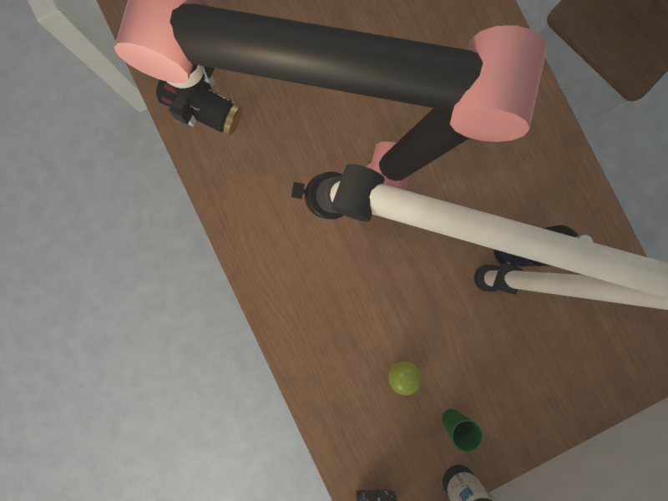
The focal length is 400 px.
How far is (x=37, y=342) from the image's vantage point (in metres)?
1.690

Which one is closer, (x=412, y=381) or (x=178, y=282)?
(x=412, y=381)

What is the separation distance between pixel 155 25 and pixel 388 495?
1106 mm

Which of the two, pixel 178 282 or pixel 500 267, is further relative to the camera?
pixel 178 282

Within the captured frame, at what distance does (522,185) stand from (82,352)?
1818mm

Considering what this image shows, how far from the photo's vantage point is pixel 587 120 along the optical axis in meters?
1.596

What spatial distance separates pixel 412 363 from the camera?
1026 millimetres

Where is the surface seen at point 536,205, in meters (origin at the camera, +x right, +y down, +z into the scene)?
(0.563, -0.124, 1.100)

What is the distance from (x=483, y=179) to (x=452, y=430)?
661mm

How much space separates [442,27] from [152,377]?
5.588 feet

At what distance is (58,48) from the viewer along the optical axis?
1.763 m

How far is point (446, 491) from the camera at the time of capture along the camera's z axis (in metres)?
1.019

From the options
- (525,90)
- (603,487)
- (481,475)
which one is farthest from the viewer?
(481,475)

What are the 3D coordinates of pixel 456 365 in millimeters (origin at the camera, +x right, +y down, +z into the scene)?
(330, 310, 1067)

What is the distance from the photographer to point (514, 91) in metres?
0.437

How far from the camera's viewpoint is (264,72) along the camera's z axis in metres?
0.503

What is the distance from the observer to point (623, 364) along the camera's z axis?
1.085m
